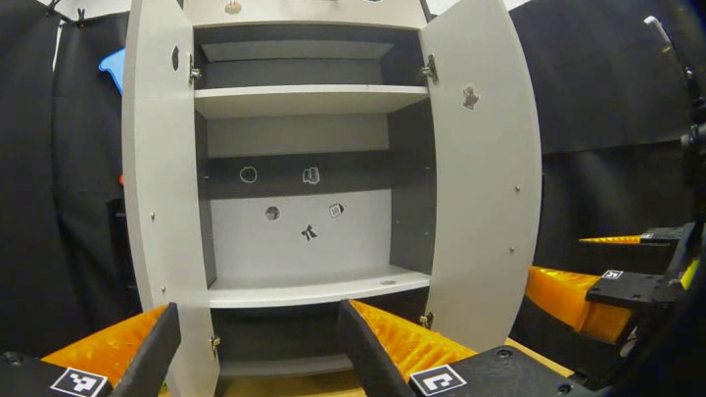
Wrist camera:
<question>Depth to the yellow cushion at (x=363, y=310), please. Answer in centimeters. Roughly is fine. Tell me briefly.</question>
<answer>I'd need a view that shows the yellow cushion, and this one doesn't.</answer>
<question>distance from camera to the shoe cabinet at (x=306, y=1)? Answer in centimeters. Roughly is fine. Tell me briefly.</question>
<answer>In camera coordinates, the shoe cabinet at (x=306, y=1) has a depth of 45 centimetres.</answer>
